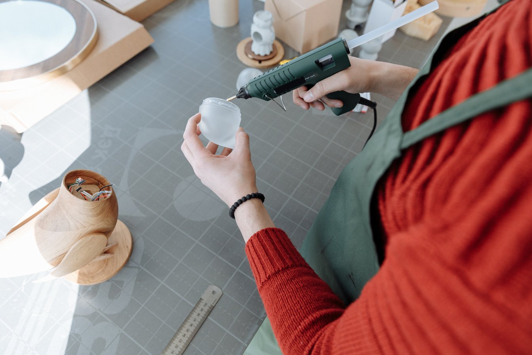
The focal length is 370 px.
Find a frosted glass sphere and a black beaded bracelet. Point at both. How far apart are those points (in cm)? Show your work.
Frosted glass sphere: pixel (219, 121), depth ≈ 64.5 cm
Black beaded bracelet: pixel (244, 201), depth ≈ 53.8 cm
Offset across the image ≈ 14.0 cm
Depth offset = 64.5 - 53.8 = 10.7 cm
Straight-line distance = √(offset across the image² + depth offset²) = √(14.0² + 10.7²) = 17.6 cm
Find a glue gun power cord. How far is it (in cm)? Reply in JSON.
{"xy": [374, 115], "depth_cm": 84.1}
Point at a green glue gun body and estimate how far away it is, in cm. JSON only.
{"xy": [304, 75], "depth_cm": 62.6}
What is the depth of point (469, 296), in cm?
28.5
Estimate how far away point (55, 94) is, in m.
0.991
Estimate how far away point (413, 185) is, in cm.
31.9
